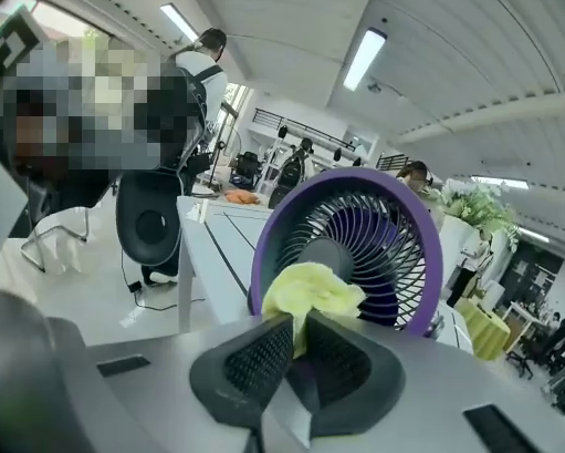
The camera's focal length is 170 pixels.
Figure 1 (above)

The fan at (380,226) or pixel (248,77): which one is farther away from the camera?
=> Pixel (248,77).
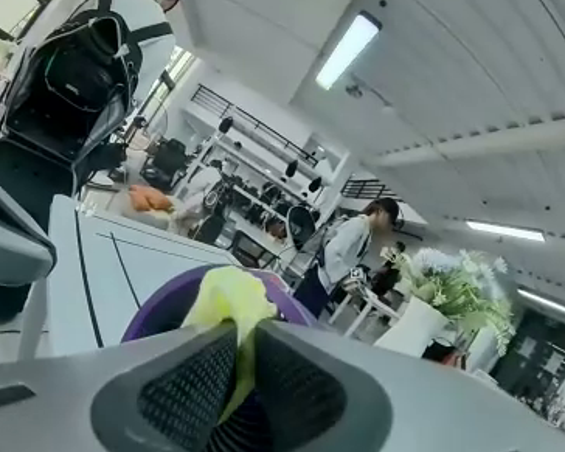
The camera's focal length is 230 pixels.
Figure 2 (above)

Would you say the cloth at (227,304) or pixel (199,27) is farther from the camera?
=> Pixel (199,27).
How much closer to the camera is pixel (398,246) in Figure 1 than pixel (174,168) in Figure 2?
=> 318.8 centimetres.
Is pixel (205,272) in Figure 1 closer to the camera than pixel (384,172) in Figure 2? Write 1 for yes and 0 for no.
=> 1
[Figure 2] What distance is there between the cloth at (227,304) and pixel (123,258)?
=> 37.2 centimetres.
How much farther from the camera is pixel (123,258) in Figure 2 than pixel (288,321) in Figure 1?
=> 27.3 centimetres.
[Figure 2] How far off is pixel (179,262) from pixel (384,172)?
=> 429.3 centimetres.
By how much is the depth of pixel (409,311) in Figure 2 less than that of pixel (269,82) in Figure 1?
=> 261.5 centimetres.
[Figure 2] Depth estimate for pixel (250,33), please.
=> 244.3 centimetres.
